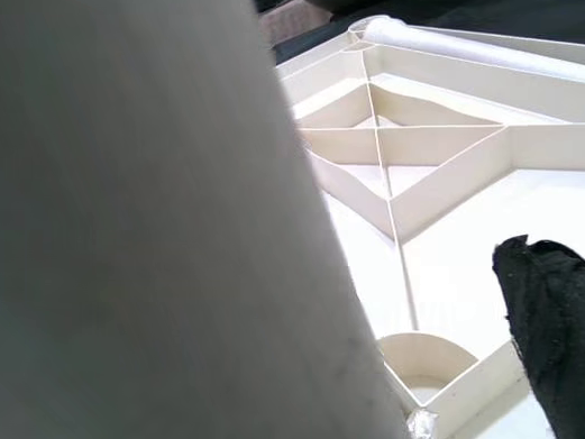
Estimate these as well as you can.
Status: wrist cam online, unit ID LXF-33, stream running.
Q1. Give me the range from the camera to the point located at (145, 225). In cm, please. Reply in plain English.
A1. The point located at (145, 225) is at a depth of 5.2 centimeters.

Q2. From where this photo was taken, how far away is point (557, 367) (cm)? Reply in plain English.
A2. The distance between the lens and point (557, 367) is 7.1 centimeters.

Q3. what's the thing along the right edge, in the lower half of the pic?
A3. It's a black, rough-edged piece that looks like part of the gripper.

Q4. In this picture, how far from the camera is point (172, 290) (cm)? Reply in plain English.
A4. Looking through the camera, point (172, 290) is about 5.4 centimeters away.

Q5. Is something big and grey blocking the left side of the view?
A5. Yes, a blurry grey shape.

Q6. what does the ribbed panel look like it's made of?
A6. White plastic, by the look of it.

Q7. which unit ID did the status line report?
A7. The status line reported unit ID LXF-33.

Q8. Could you check if point (130, 400) is closer to the camera than 8 centimeters? (Y/N)
A8. Y

